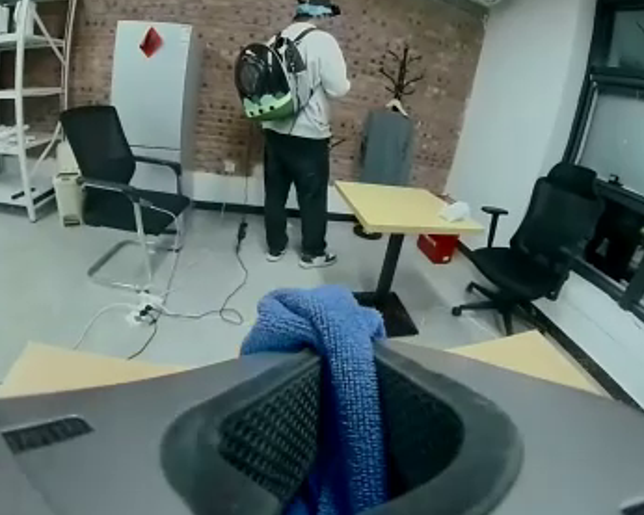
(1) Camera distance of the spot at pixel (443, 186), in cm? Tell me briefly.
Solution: From the lens, the spot at pixel (443, 186) is about 307.5 centimeters away.
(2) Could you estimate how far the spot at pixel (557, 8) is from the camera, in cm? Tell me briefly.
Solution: The range from the camera to the spot at pixel (557, 8) is 127.1 centimeters.
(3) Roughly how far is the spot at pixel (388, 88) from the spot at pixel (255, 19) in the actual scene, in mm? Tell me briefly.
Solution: Between the spot at pixel (388, 88) and the spot at pixel (255, 19), the distance is 1400 millimeters.
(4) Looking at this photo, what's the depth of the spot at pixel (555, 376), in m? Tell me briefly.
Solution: In this image, the depth of the spot at pixel (555, 376) is roughly 0.485 meters.
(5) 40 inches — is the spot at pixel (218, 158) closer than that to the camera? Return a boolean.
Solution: false
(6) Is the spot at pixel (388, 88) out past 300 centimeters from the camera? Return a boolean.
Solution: false
